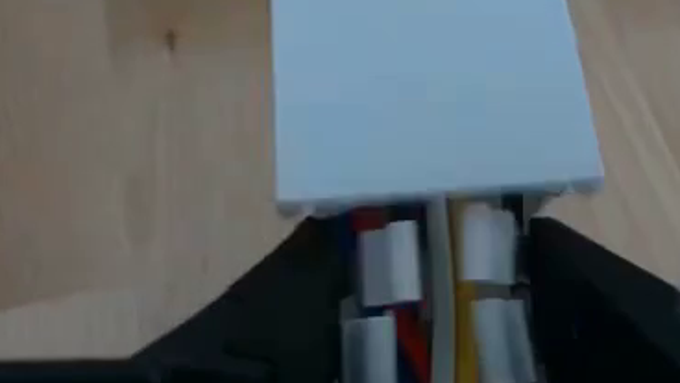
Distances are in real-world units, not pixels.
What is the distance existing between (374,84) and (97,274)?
82 mm

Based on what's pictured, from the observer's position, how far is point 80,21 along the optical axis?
0.15 m

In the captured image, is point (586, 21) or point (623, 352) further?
point (586, 21)

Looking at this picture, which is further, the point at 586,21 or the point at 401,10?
the point at 586,21

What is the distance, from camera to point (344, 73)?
8.9 centimetres

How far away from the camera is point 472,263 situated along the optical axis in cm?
9.2

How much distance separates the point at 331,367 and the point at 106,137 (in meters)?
0.09

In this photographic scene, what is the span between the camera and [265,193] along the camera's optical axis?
0.14 meters

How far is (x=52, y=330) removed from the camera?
0.438 ft

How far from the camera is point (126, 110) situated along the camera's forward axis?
146mm

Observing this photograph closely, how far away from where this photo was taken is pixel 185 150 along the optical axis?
0.466 feet

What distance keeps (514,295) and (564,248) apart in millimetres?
11

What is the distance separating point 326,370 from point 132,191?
0.241ft

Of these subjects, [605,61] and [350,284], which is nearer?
[350,284]

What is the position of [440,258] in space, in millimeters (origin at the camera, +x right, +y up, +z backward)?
(15, -10, -92)

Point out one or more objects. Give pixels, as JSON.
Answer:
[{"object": "cables", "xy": [442, 335]}]

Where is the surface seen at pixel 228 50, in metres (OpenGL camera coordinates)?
(-0.027, 0.035, -0.148)

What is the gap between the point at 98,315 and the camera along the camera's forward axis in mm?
134
